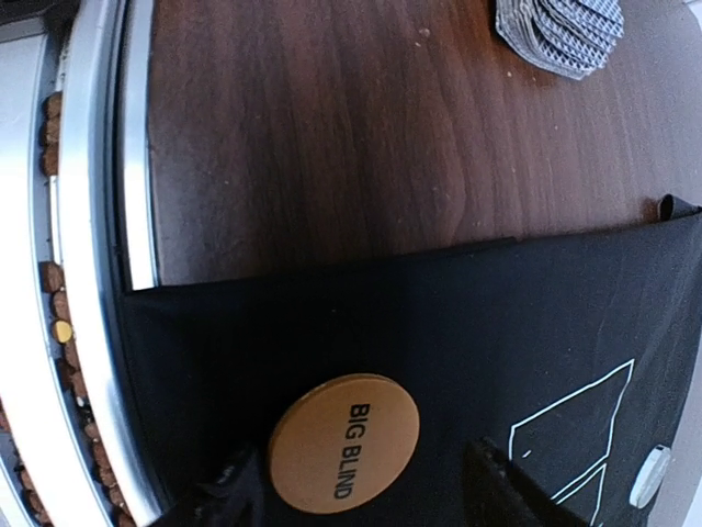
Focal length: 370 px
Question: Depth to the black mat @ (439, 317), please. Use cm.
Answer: Approximately 11.5 centimetres.

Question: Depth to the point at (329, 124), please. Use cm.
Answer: Approximately 10.5 centimetres.

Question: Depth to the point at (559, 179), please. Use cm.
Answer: Approximately 14.6 centimetres.

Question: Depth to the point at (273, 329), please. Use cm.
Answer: Approximately 9.4 centimetres.

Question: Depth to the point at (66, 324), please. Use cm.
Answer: Approximately 7.7 centimetres.

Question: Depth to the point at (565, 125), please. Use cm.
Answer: Approximately 14.9 centimetres.

